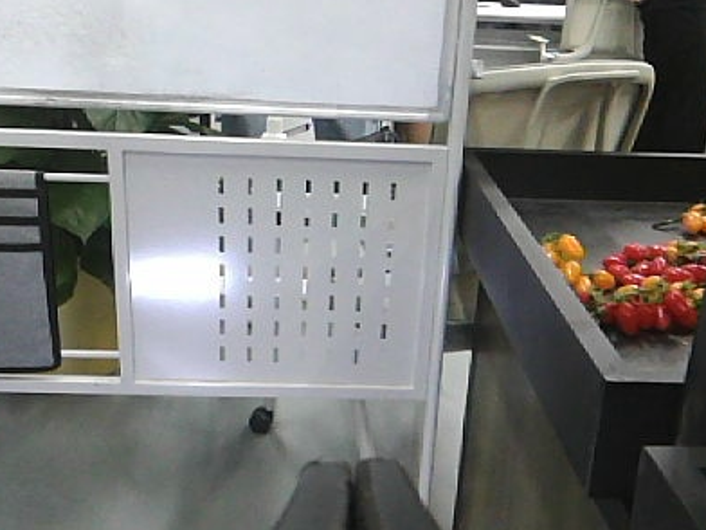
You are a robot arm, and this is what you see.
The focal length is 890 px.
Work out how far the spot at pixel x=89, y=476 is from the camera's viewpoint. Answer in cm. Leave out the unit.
177.9
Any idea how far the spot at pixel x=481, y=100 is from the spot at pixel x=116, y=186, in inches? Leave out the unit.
20.8
